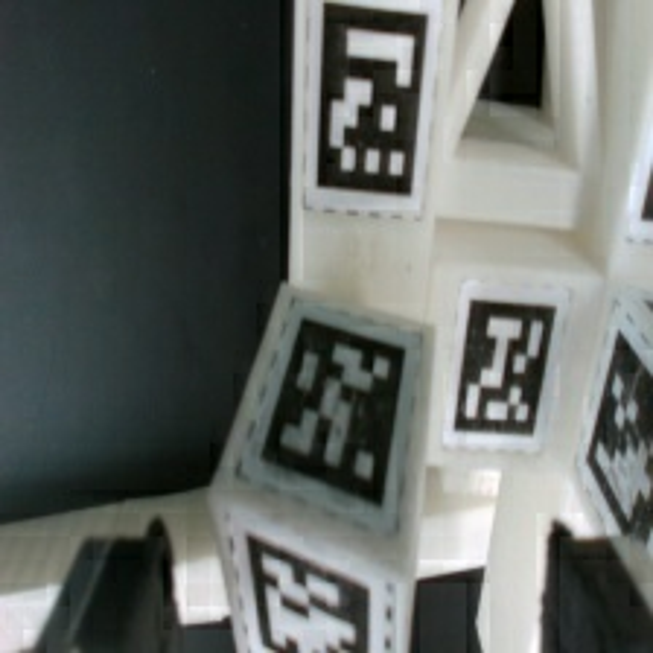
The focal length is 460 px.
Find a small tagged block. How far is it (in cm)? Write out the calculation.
Pixel: (505, 351)
Opposite edges: (455, 361), (551, 372)
Span in pixels = sqrt((551 - 455)**2 + (372 - 361)**2) = 97 px
Actual span ~ 2.3 cm
Distance = focal length * actual span / span in pixels = 460 * 2.3 / 97 = 10.9 cm
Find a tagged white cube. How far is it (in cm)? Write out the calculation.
Pixel: (316, 494)
Opposite edges: (222, 465), (419, 482)
Span in pixels = sqrt((419 - 222)**2 + (482 - 465)**2) = 198 px
Actual span ~ 3.2 cm
Distance = focal length * actual span / span in pixels = 460 * 3.2 / 198 = 7.4 cm
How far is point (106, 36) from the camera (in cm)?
17.9
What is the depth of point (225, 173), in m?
0.194
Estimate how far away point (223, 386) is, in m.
0.220
